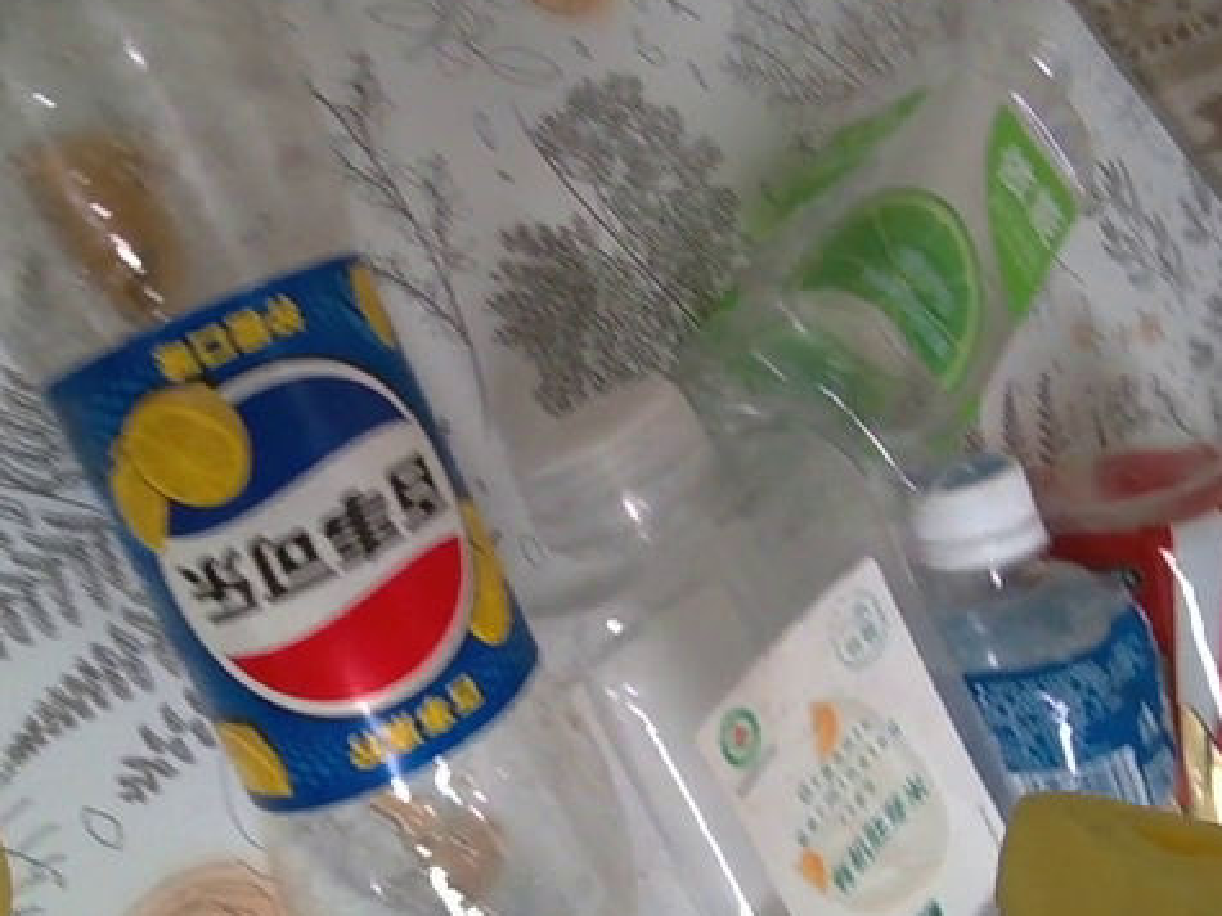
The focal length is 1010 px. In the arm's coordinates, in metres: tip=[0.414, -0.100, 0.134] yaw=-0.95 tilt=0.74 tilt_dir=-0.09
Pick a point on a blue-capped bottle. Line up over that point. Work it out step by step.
Blue-capped bottle: pixel (99, 114)
Going straight down, the gripper lands at: (271, 737)
Error right in the image ≈ -0.027 m
Error up in the image ≈ 0.092 m
Image right, in the arm's axes = (cos(yaw), sin(yaw)) = (cos(-0.95), sin(-0.95)) = (0.582, -0.813)
Image up, in the arm's axes = (-sin(yaw), cos(yaw)) = (0.813, 0.582)
Move = error right × image right + error up × image up = -0.027 × (0.582, -0.813) + 0.092 × (0.813, 0.582) = (0.059, 0.075) m
Target = tip + move = (0.414, -0.100) + (0.059, 0.075) = (0.473, -0.025) m
Length of the move = √(0.059² + 0.075²) = 0.095 m
Lined up before moving (within 0.02 m)? 0.095 ≥ 0.02, so no
